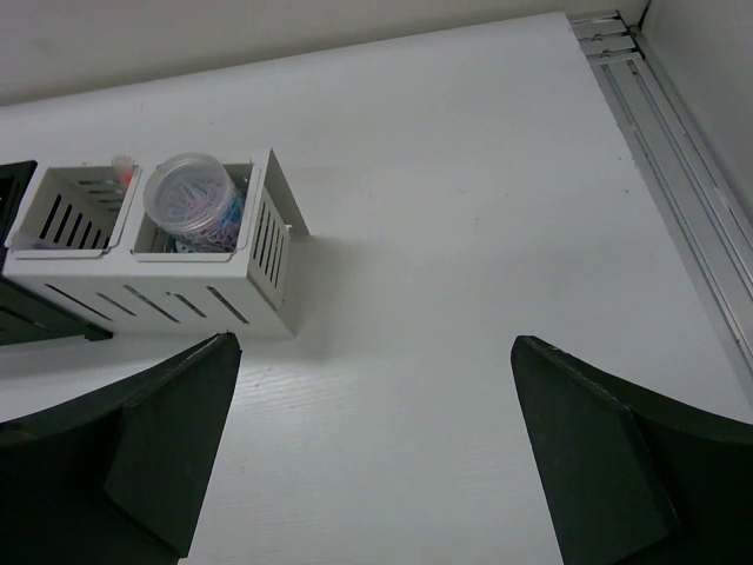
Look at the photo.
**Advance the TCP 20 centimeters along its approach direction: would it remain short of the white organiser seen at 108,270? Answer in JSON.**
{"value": false}

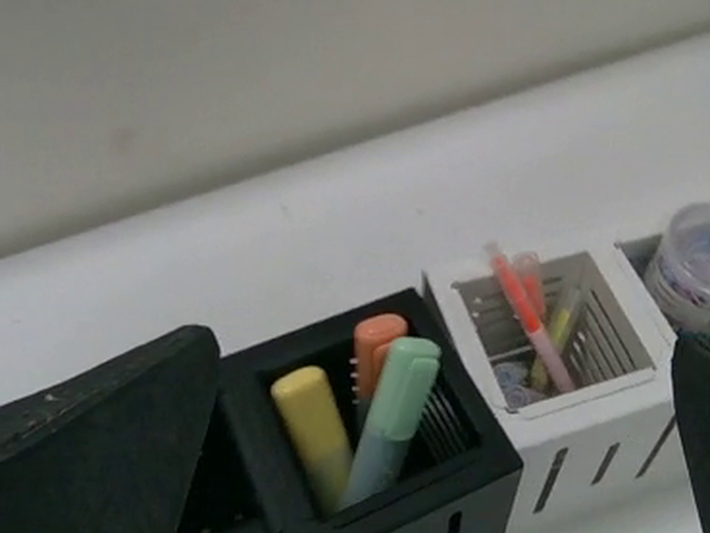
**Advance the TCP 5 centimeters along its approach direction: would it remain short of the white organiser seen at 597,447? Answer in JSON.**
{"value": true}

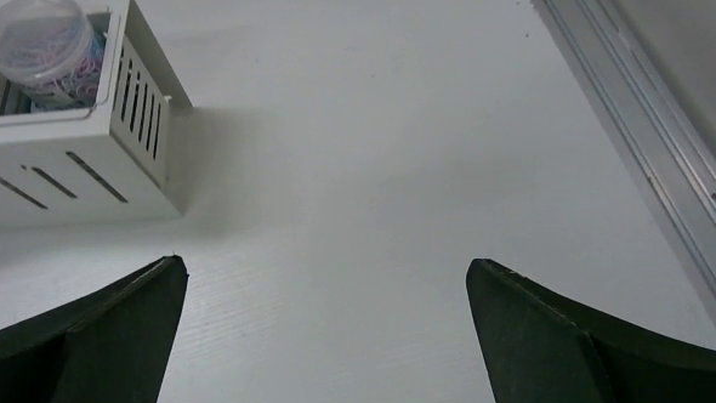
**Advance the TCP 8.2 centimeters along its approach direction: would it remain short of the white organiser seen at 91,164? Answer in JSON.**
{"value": true}

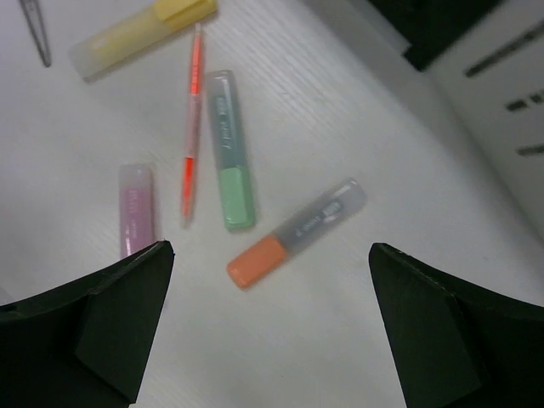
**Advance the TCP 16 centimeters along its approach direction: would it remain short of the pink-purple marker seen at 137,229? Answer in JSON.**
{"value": false}

